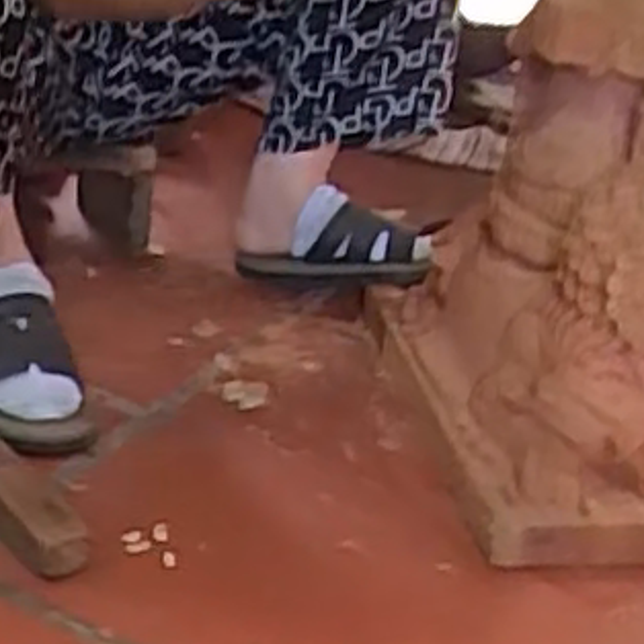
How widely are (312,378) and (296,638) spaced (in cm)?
34.2

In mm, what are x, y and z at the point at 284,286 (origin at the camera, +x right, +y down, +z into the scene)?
(-38, -34, 1295)

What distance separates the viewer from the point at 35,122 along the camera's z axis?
3.805ft

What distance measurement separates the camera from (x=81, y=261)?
130.5cm

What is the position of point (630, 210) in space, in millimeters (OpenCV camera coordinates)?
(201, -72, 894)

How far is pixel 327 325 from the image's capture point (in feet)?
4.103

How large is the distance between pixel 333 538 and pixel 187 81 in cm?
50.3

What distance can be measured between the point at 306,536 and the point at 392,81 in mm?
465

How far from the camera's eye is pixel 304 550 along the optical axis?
934mm

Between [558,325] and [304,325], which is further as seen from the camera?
[304,325]

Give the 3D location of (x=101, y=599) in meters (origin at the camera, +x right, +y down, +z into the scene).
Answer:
(-0.147, 0.186, 0.870)

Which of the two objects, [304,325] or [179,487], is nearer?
[179,487]

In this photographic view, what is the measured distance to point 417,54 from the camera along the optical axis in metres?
1.209

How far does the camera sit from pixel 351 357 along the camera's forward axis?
3.899 feet

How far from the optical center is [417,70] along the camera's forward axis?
121.7 cm

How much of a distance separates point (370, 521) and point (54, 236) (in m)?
0.523

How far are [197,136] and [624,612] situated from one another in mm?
894

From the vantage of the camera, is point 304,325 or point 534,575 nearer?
point 534,575

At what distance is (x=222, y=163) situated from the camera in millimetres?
1589

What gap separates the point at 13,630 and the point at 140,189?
1.826 ft

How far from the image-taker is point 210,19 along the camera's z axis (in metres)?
1.187
